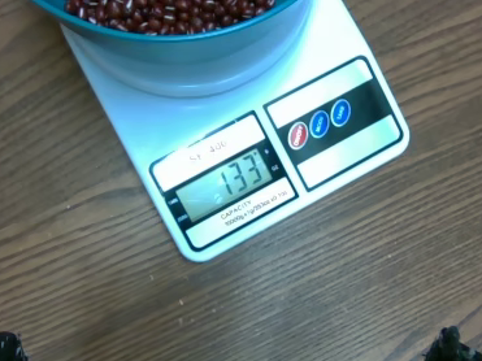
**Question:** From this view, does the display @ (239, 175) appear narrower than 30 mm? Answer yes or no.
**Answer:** yes

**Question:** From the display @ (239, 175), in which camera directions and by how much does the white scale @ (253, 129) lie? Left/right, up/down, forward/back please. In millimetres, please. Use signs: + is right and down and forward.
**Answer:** [8, -26, 0]

